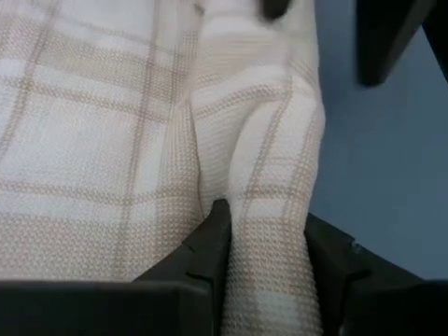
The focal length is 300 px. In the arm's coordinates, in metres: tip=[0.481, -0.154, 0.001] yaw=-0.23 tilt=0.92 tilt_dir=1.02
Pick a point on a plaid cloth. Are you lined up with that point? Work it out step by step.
Plaid cloth: at (125, 110)
Where the gripper would land if lowered vertically: (258, 223)
Gap right in the image ≈ -0.052 m
Gap up in the image ≈ 0.057 m
Image right, in the arm's axes = (cos(yaw), sin(yaw)) = (cos(-0.23), sin(-0.23)) = (0.974, -0.228)
Image up, in the arm's axes = (-sin(yaw), cos(yaw)) = (0.228, 0.974)
Move = gap right × image right + gap up × image up = -0.052 × (0.974, -0.228) + 0.057 × (0.228, 0.974) = (-0.038, 0.067) m
Goal = tip + move = (0.481, -0.154) + (-0.038, 0.067) = (0.443, -0.087) m
Distance to move = √((-0.038)² + 0.067²) = 0.077 m
Lined up (within 0.02 m)? 0.077 ≥ 0.02, so no
